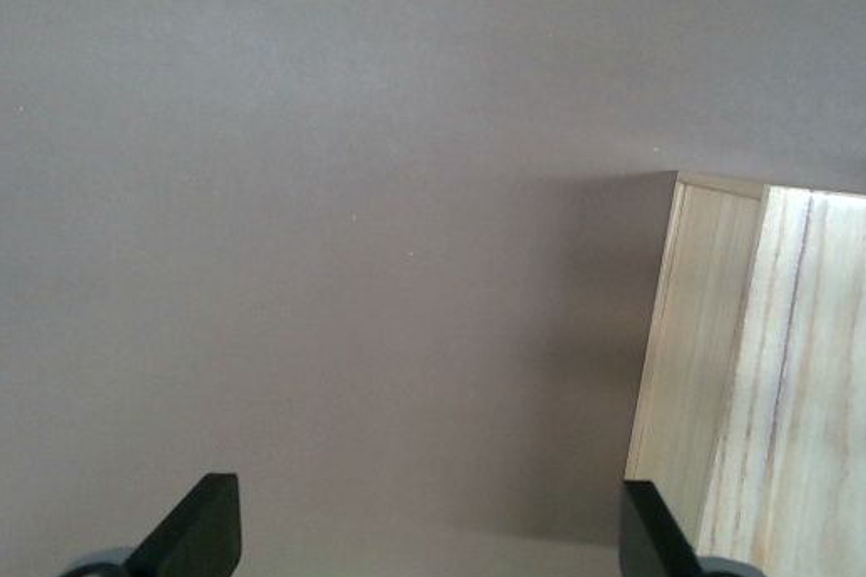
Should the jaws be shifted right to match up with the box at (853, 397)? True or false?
true
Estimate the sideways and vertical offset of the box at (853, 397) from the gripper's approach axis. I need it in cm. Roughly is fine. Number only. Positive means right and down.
27, 5
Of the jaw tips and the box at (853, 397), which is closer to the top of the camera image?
the box at (853, 397)
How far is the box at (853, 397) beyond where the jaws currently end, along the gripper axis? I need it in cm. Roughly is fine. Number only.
28
